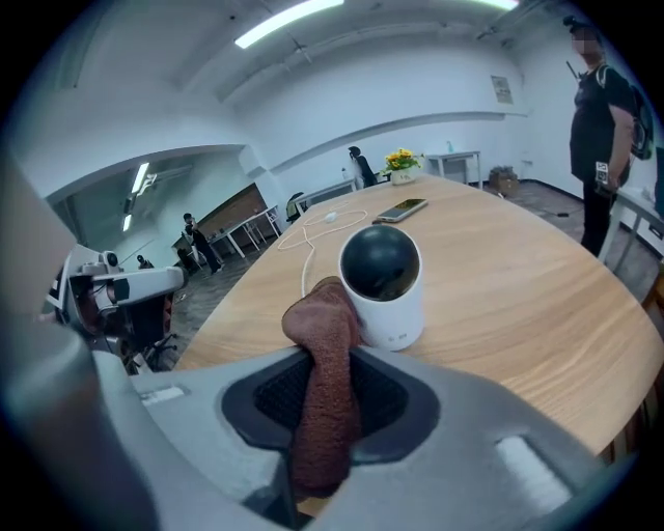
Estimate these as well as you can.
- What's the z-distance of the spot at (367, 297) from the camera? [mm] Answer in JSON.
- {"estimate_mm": 113}
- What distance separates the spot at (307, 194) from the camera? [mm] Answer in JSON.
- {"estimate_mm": 2284}
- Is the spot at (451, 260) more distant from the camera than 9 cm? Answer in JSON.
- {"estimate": true}
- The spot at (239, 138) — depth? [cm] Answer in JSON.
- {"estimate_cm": 212.7}
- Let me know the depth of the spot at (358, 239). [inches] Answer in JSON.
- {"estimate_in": 4.6}
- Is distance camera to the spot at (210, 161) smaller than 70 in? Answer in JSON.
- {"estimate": false}
